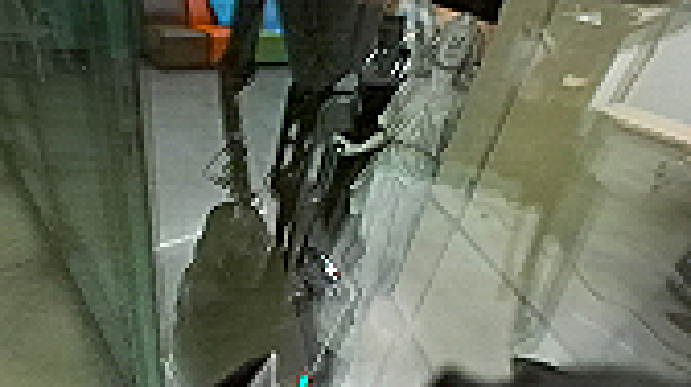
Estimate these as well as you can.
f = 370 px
Question: How far into the scene is the spot at (146, 368), counting from the camera?
1. 3.2 feet 2. 6.1 feet 3. 1.7 feet
Answer: 1.

Question: Could you work out the distance between the spot at (26, 294) and the spot at (71, 331)?
1. 0.9 feet 2. 0.5 feet
Answer: 1.

Question: distance from camera to the spot at (26, 298)?
1. 7.8 feet 2. 4.5 feet
Answer: 2.

Question: Would the spot at (26, 294) be more than 9.8 feet from the camera in this shot?
1. No 2. Yes
Answer: 1.

Question: Give me the range from the camera to the spot at (30, 273).
1. 7.3 feet 2. 4.8 feet
Answer: 2.

Question: Tell me the distance between the spot at (96, 356) and the spot at (26, 298).
1. 1.3 feet 2. 0.6 feet 3. 0.4 feet 4. 0.9 feet
Answer: 1.

Question: So how far away from us is the spot at (71, 331) in this picture?
1. 2.1 feet 2. 4.3 feet
Answer: 2.

